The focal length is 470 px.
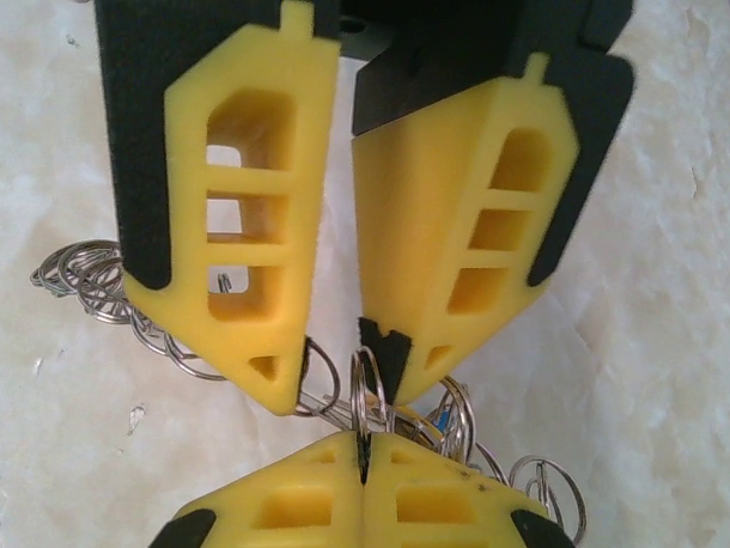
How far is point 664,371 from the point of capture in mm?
302

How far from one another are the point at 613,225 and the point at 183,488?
300 millimetres

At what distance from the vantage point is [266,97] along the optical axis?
0.059 meters

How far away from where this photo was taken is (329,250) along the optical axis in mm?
243

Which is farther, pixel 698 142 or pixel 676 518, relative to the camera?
pixel 698 142

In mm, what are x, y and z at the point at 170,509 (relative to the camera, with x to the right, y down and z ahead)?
(-81, 98, 191)

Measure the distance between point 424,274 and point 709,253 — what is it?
0.358m

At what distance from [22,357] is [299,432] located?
119mm

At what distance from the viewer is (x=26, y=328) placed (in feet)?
0.621

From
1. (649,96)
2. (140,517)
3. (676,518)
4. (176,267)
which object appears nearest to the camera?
(176,267)

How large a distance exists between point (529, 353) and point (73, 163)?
0.828 ft

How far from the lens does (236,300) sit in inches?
3.03

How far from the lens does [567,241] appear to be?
3.35 inches

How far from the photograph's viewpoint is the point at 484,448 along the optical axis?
24.2 centimetres

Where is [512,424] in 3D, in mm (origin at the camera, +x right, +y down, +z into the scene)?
(81, 82, 255)

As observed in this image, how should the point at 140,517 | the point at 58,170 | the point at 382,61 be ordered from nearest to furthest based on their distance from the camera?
1. the point at 382,61
2. the point at 140,517
3. the point at 58,170

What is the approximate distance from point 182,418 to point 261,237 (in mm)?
159

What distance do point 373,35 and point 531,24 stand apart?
46 mm

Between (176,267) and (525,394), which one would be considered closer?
(176,267)

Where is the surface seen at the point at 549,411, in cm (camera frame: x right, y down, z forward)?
(10.5, 7.8, 26.5)

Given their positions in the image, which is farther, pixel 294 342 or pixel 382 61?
pixel 382 61

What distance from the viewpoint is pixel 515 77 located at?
0.066 meters

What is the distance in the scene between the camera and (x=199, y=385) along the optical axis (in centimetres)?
20.7
